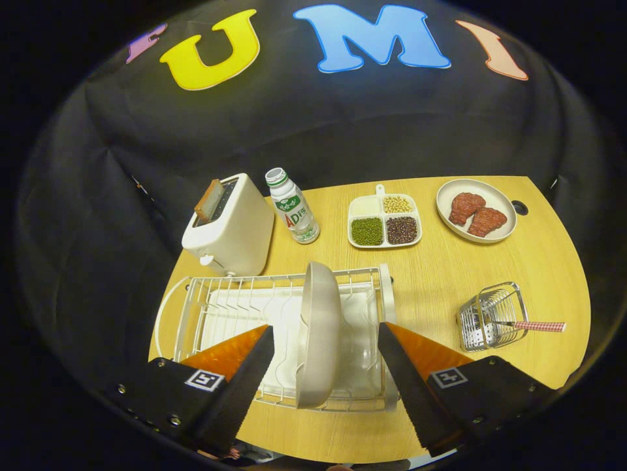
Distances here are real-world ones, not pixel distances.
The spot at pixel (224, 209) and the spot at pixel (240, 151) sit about 0.303m from each other.
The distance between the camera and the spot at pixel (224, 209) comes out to 0.390m.
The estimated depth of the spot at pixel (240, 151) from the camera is 0.579m.
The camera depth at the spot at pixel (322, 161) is 0.599m.
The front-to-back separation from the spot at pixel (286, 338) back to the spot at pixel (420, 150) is 0.182m.
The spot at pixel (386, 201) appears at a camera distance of 0.486m.
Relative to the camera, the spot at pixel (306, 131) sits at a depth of 0.520m.
